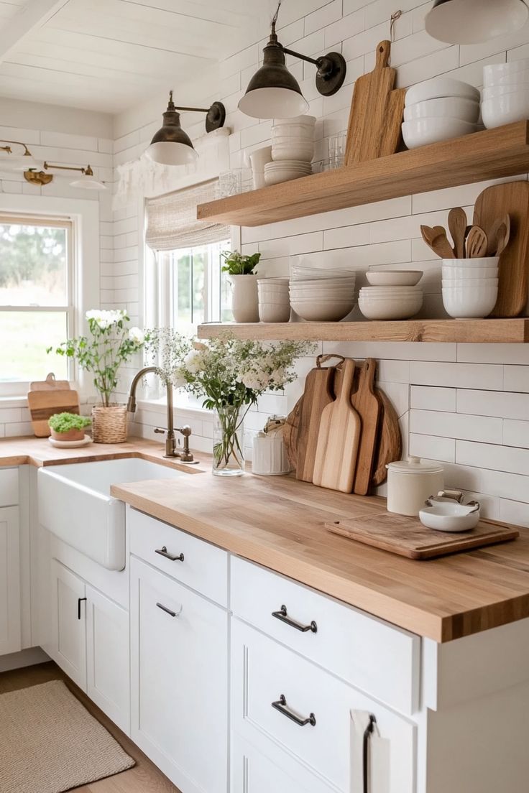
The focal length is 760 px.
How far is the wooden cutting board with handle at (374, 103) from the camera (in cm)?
230.5
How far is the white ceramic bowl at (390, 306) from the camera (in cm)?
210.7
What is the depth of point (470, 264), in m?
1.837
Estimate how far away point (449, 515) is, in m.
1.879
